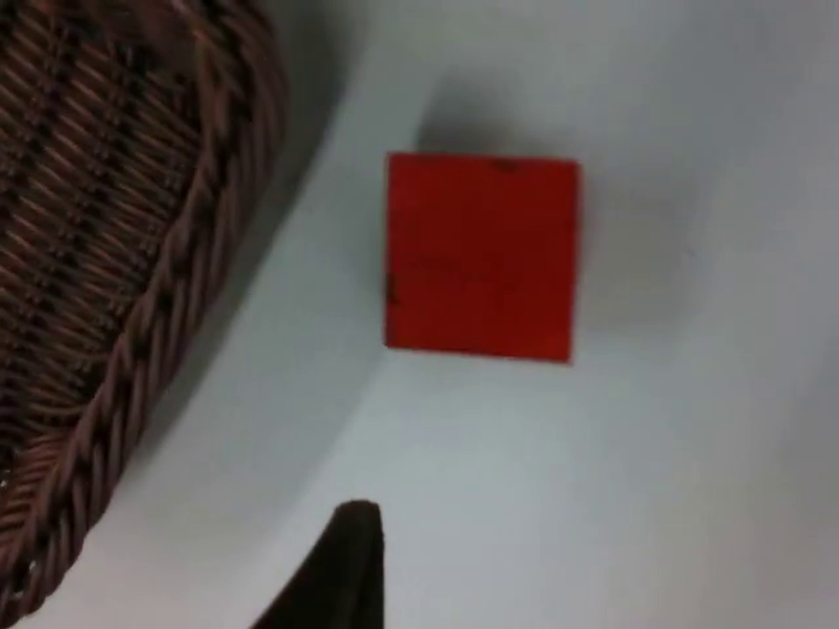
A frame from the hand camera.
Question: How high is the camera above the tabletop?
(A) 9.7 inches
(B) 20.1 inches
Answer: (A)

